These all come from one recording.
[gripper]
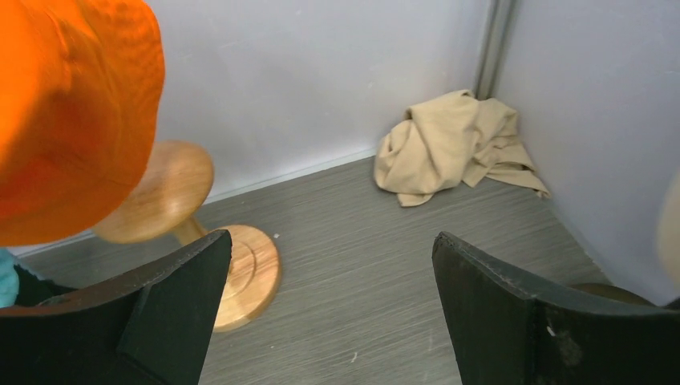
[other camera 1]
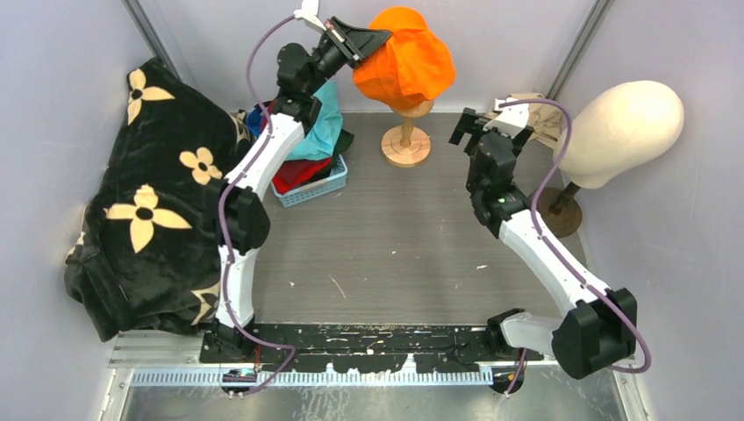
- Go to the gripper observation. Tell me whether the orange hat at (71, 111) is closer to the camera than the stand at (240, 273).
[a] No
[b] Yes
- [b]
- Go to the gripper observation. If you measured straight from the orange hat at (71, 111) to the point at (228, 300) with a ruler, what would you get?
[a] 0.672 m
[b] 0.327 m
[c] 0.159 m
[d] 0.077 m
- [b]
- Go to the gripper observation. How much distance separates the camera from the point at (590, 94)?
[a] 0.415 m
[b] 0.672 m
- [a]
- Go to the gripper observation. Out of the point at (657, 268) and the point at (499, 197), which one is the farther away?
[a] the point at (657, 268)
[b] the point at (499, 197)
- [b]
